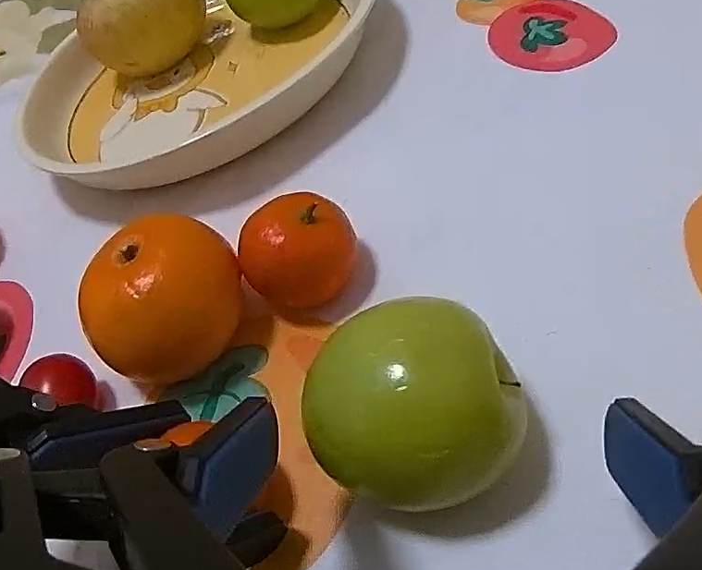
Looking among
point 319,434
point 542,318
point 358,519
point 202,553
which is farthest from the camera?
point 542,318

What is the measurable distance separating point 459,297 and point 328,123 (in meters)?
0.12

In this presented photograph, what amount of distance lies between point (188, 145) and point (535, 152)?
134 millimetres

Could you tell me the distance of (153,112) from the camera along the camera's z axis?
339 millimetres

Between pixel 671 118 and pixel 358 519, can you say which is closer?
pixel 358 519

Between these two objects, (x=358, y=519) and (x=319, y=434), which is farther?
(x=358, y=519)

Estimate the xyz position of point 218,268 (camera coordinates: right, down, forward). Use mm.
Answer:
(-42, -5, 219)

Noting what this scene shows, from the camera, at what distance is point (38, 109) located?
1.117 feet

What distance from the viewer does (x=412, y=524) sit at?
18.2 cm

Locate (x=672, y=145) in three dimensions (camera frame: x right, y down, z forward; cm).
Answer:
(12.0, -5.2, 23.5)

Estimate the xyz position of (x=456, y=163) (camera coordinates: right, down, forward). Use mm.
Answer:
(40, -47, 262)

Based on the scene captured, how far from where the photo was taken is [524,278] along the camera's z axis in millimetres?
221

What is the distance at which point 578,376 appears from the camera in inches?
7.62

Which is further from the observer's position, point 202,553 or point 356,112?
point 356,112

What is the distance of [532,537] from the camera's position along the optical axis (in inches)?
6.68

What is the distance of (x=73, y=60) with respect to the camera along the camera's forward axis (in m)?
0.37

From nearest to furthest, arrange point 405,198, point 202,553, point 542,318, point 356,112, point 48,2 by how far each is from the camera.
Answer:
point 202,553 < point 542,318 < point 405,198 < point 356,112 < point 48,2

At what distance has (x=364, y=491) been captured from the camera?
0.524 feet

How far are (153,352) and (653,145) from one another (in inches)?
7.57

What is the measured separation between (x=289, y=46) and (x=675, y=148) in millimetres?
199

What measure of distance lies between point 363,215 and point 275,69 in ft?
0.37

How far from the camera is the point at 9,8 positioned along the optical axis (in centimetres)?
99.5

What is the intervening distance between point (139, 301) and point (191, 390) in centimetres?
3.9
